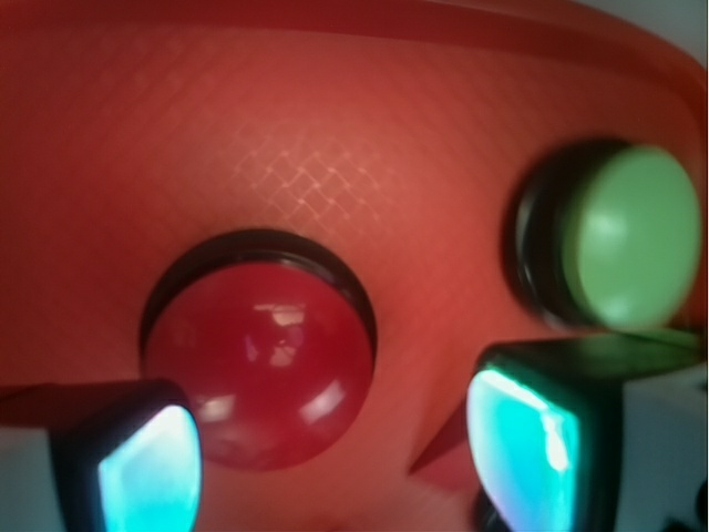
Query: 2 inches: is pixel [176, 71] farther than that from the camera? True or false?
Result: True.
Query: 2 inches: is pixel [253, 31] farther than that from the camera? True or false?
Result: True.
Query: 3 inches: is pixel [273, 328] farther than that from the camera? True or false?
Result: True.
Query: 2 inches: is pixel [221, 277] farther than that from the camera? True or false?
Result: True.
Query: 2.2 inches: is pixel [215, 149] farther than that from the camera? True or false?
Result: True.
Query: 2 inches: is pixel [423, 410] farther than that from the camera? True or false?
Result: True.
